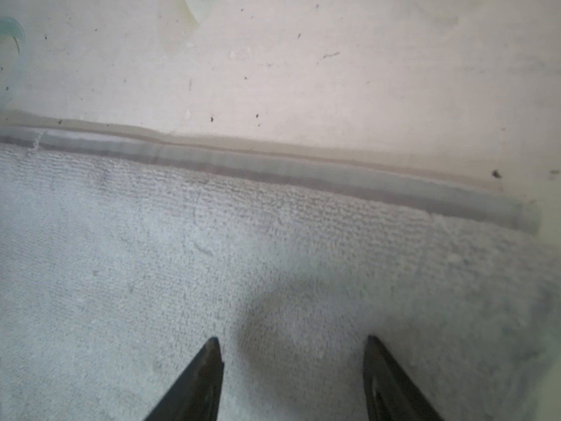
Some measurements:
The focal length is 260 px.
### The gripper needs to line up with the towel at 118,260; what side-to-side move does that take, in cm? Number only. Use signs: + is right.
-8.0

### How far above or below the gripper's pointing line is the towel at 118,260 in the wrist camera image, in cm? Number only. Count down as positive.
-1.1

### Along the tool's pointing axis, how far past the tip is the towel at 118,260, in cm? Number only.
3.7

